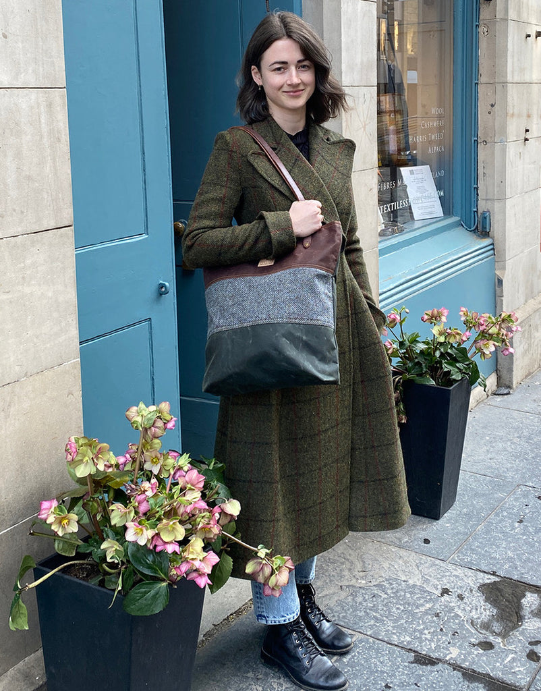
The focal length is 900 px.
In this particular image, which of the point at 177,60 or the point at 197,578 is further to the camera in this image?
the point at 177,60

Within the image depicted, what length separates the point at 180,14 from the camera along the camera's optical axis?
4.21 m

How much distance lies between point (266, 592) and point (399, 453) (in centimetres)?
77

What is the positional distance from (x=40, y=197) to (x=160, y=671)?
53.5 inches

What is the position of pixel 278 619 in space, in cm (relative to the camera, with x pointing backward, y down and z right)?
(-294, 90, 3)

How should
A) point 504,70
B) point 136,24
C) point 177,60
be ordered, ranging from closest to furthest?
1. point 136,24
2. point 177,60
3. point 504,70

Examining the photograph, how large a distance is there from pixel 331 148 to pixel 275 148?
208mm

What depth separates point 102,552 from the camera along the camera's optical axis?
241cm

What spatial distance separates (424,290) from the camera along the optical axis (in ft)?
17.5

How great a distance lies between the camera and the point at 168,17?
13.9ft

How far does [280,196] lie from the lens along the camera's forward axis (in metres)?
2.73

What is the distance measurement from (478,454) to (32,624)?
308 cm

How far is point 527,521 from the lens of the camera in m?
4.25

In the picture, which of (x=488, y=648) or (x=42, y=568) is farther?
(x=488, y=648)

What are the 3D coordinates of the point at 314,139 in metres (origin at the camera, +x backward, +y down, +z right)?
(-2.88, -0.66, 0.14)

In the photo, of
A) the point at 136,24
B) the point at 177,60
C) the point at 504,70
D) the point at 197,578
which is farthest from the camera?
the point at 504,70

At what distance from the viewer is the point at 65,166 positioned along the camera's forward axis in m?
2.60

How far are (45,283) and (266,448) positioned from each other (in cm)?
83

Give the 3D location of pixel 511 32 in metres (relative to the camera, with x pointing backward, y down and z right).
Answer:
(-5.99, -2.09, 1.61)

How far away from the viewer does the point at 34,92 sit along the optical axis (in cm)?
247

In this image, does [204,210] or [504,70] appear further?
[504,70]

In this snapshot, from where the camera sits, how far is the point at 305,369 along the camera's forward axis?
2.52m

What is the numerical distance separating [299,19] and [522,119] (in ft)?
12.9
